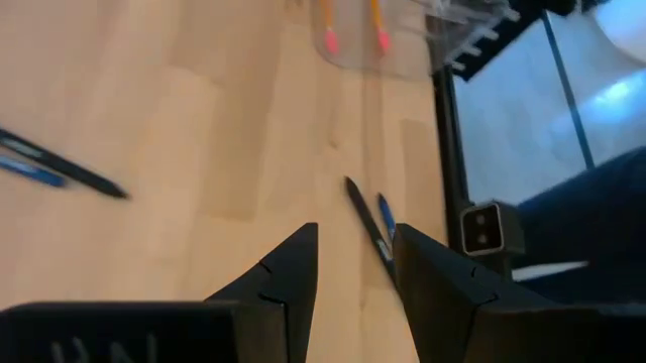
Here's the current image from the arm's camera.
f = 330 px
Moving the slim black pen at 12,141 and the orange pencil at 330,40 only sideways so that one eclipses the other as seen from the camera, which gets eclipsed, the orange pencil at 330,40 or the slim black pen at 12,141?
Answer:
The orange pencil
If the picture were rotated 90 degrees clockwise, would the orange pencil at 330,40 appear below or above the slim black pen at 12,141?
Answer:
Below
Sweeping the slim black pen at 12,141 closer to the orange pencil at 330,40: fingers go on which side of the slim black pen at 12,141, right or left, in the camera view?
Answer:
Left
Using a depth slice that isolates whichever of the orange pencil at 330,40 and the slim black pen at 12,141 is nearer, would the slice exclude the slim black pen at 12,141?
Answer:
No
